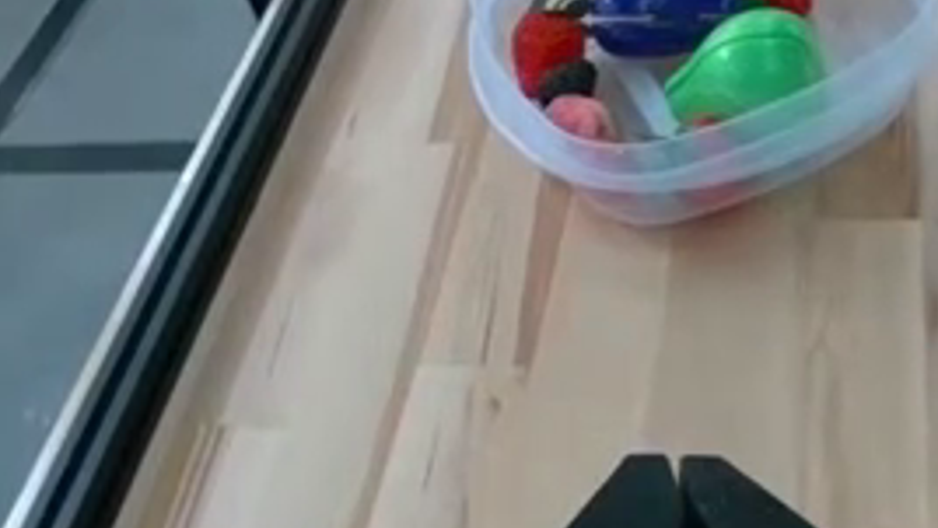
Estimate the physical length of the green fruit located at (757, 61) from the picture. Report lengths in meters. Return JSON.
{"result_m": 0.062}
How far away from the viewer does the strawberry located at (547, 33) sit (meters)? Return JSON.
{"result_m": 0.493}
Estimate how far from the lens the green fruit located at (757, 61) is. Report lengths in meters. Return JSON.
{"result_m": 0.425}
